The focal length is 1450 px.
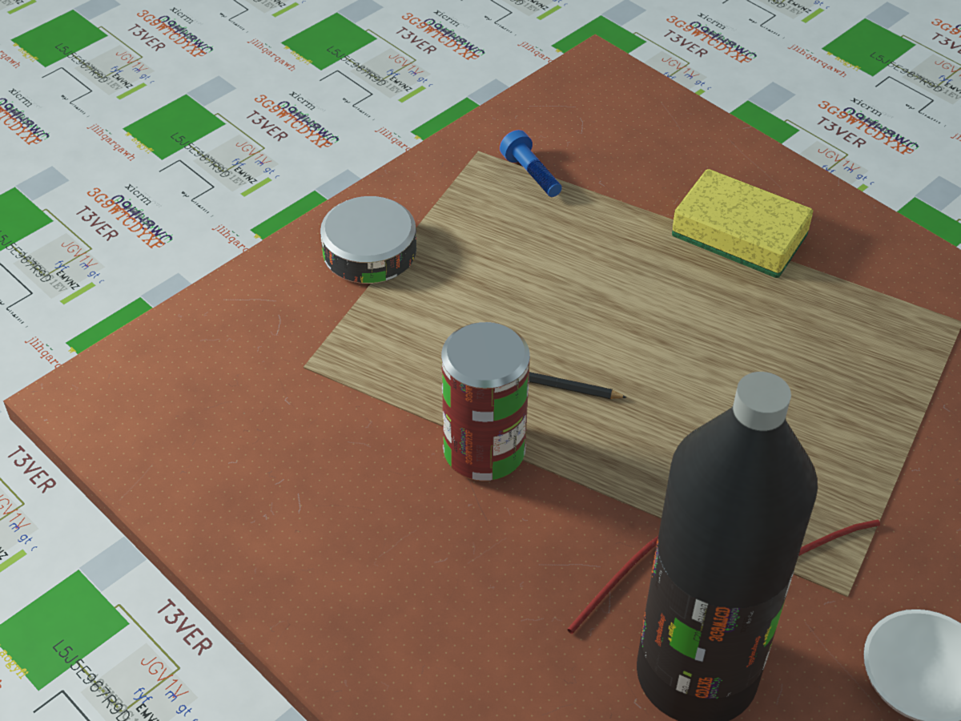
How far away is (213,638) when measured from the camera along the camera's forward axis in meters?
2.062

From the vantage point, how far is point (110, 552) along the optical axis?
215.7 cm

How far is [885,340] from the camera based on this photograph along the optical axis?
1.255 metres

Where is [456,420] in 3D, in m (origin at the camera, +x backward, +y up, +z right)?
(-1.104, -0.046, -0.018)

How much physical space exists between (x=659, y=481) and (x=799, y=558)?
0.409ft

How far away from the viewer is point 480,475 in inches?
44.98

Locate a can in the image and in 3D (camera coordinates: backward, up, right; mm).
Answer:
(368, 239), at (-1283, 107, -99)

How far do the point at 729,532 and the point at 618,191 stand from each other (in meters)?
0.599

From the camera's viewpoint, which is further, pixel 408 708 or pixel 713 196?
pixel 713 196

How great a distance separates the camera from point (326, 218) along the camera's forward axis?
130.2cm

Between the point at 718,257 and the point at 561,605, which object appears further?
the point at 718,257

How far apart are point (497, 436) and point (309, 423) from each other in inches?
6.93

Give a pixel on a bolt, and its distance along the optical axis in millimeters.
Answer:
(522, 154), 1381 millimeters

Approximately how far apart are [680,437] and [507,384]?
191 mm

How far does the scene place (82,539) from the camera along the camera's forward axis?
7.125ft

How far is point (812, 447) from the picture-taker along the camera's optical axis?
46.36 inches

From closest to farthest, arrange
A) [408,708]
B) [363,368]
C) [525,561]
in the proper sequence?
[408,708] < [525,561] < [363,368]

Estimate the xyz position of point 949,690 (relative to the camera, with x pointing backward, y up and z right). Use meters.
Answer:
(-1.031, -0.235, 0.333)

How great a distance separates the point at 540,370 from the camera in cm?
123.0
